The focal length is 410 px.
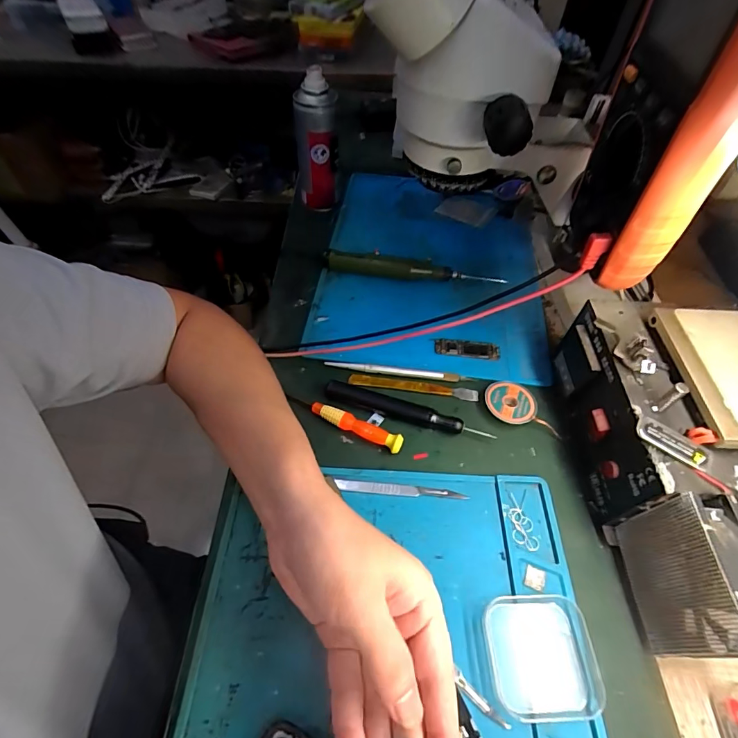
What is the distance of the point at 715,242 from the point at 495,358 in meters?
0.300

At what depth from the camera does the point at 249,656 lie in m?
0.258

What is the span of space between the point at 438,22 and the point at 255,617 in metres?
0.397

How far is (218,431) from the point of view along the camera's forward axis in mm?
313

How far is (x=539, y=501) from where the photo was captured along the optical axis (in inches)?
12.77

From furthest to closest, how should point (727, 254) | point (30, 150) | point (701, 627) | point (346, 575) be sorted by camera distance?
point (30, 150)
point (727, 254)
point (701, 627)
point (346, 575)

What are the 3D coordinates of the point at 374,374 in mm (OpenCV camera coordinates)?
(6, 6, 392)

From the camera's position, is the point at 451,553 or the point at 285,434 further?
the point at 451,553

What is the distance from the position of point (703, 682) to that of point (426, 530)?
195mm

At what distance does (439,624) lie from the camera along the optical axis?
8.37 inches

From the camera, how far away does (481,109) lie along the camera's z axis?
30.4 cm

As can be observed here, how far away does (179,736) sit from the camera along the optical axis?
0.234 metres

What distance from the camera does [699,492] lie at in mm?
247

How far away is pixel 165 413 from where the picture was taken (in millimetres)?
1198

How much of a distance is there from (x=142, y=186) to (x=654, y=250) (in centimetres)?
107.8

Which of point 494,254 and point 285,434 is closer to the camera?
point 285,434

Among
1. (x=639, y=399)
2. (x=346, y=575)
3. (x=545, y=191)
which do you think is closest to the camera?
(x=346, y=575)

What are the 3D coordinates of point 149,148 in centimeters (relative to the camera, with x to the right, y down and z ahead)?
(-57.1, -57.3, 106.4)

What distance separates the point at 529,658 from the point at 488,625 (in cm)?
2.9

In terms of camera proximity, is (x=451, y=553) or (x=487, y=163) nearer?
(x=451, y=553)

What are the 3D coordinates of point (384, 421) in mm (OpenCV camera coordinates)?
(14, 47, 368)

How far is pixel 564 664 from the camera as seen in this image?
25.8cm

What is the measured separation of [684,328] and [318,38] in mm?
818
